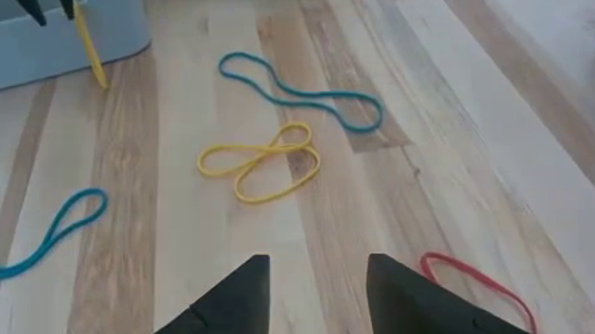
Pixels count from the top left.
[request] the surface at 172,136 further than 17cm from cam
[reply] Yes.
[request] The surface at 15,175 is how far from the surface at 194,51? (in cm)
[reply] 17.5
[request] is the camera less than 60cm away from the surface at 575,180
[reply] Yes.
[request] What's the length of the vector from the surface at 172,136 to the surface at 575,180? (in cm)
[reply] 26.3
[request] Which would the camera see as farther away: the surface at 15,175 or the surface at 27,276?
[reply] surface at 15,175
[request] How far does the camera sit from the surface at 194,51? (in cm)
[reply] 38.4
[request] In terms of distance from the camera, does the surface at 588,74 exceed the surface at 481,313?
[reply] Yes.
